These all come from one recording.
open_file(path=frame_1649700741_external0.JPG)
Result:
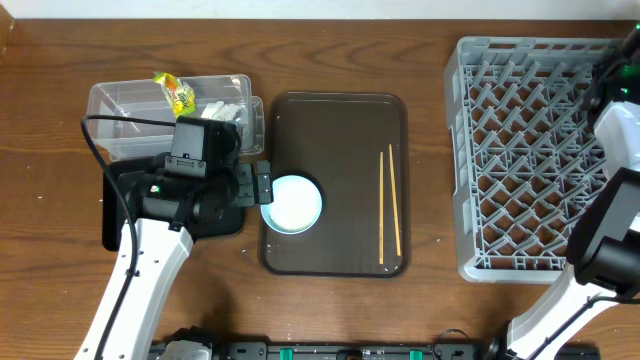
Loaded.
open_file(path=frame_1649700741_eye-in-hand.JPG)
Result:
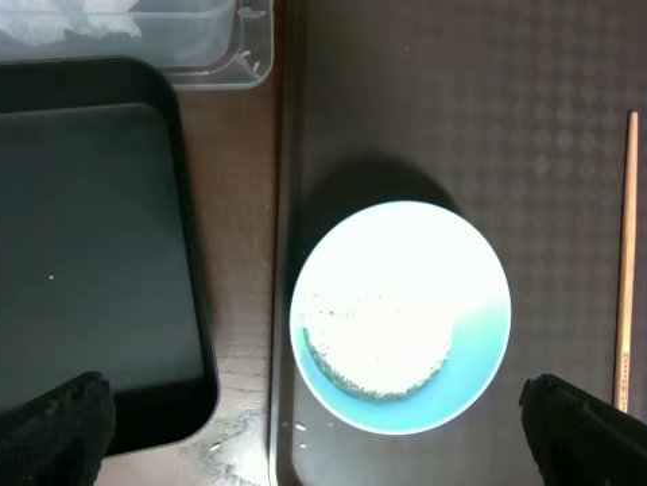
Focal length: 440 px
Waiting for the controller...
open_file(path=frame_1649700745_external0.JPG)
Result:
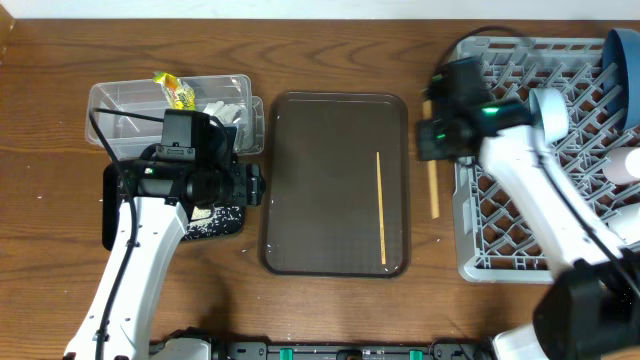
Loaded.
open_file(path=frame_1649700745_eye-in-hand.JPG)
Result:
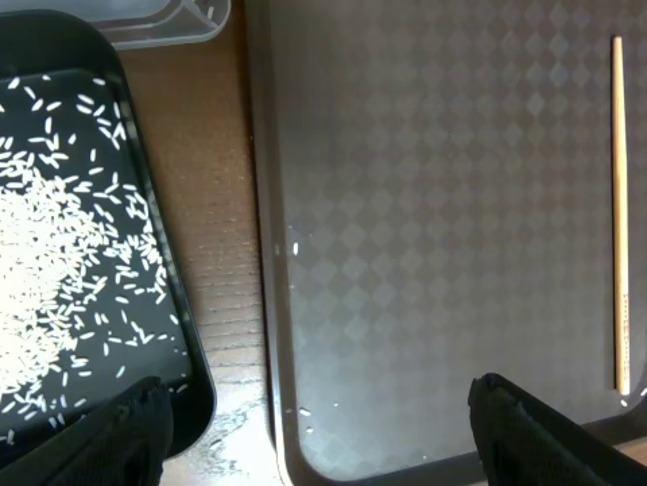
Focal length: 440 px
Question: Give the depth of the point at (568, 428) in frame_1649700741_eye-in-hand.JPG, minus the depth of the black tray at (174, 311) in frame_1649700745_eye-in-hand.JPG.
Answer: -5.5 inches

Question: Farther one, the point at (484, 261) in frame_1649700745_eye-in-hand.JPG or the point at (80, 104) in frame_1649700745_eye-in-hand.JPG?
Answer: the point at (484, 261) in frame_1649700745_eye-in-hand.JPG

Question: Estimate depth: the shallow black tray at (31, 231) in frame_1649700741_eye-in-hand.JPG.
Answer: 9.1 inches

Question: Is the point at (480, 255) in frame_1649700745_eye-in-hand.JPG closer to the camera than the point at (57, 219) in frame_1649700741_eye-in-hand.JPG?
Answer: no

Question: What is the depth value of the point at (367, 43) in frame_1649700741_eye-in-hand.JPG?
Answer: 10.6 inches

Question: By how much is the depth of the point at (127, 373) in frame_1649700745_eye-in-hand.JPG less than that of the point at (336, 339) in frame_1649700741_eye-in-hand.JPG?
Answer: 1.4 inches

